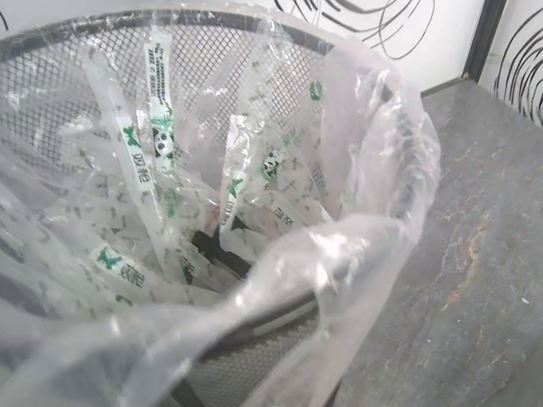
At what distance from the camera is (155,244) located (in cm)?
31.6

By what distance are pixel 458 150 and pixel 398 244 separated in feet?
1.742

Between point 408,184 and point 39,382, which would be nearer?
point 39,382

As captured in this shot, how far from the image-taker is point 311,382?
171 millimetres

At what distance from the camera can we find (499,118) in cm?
66.5

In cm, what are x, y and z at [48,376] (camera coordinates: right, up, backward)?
(-5.7, -4.4, -12.0)

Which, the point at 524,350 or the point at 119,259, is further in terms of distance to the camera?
the point at 524,350

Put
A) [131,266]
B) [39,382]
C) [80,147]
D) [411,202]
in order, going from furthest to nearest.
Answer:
[80,147], [131,266], [411,202], [39,382]

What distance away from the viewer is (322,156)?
274mm

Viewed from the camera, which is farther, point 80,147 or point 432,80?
point 432,80

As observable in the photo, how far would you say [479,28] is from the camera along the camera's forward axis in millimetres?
727

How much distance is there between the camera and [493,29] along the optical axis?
0.717 m

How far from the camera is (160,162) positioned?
0.311 meters

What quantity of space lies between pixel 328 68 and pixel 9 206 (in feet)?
0.605

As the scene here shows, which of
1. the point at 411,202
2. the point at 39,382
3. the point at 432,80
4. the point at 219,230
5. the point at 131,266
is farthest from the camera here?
the point at 432,80

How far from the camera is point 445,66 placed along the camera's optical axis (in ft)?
2.466

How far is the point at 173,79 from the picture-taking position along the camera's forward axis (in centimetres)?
30.2

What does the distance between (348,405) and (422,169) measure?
0.880 ft

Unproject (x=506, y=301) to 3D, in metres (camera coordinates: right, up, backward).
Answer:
(0.283, -0.110, -0.416)

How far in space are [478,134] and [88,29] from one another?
0.583 metres

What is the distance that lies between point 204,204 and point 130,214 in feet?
0.160

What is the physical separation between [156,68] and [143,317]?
0.684 feet

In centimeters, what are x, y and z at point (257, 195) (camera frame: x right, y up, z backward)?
(-0.8, 0.5, -32.8)
